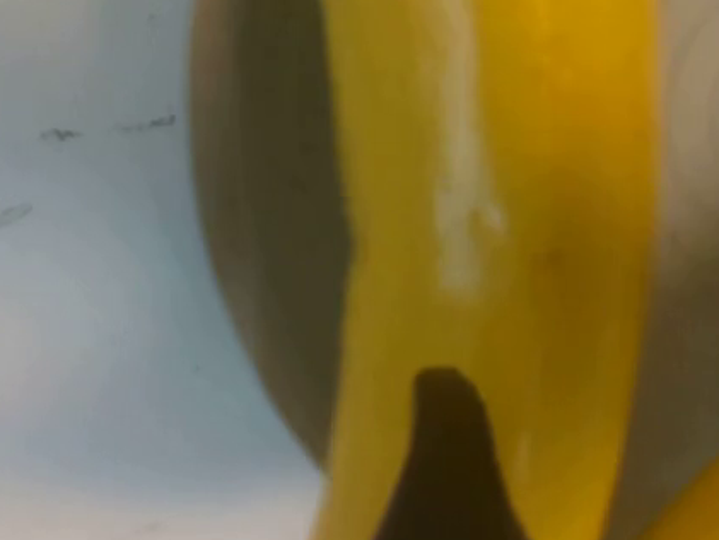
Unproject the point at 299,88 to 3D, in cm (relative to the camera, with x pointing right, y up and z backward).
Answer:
(-1.0, 2.9, -16.4)

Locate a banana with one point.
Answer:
(513, 86)

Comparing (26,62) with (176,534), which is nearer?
(26,62)

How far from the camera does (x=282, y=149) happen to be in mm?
170

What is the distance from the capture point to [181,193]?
0.181 m

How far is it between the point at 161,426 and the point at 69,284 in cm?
3.4

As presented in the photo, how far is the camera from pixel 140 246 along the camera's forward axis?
7.34 inches

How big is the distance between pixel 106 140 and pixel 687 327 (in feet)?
0.346

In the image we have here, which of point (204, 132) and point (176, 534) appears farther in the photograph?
point (176, 534)

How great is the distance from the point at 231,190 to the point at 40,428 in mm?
67

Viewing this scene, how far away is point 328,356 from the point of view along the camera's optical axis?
0.624 ft

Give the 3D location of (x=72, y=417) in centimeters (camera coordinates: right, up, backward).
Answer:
(-5.7, -2.9, -20.3)

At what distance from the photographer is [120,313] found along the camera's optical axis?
0.631 ft

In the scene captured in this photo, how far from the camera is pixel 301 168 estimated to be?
0.563 ft

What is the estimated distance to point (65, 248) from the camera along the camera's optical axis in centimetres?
18.8

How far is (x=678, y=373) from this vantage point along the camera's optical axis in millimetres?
186
